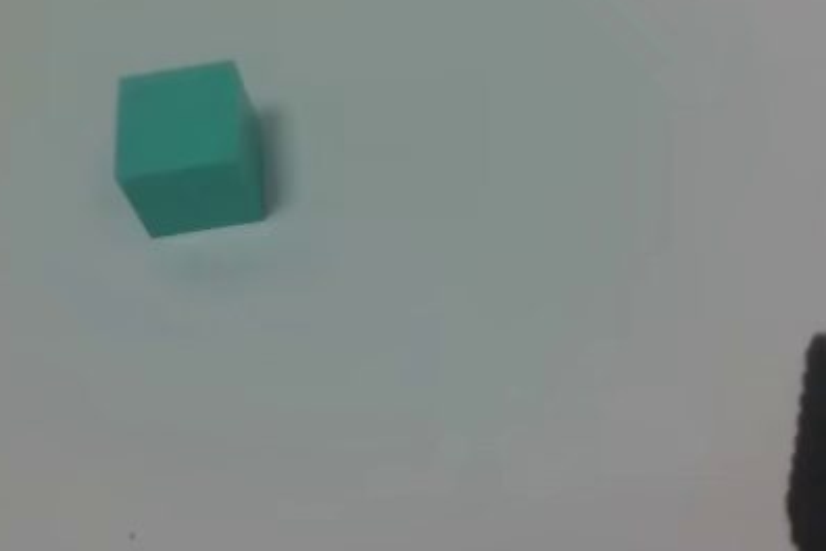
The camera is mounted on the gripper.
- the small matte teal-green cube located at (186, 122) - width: 50 mm
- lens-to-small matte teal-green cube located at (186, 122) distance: 407 mm
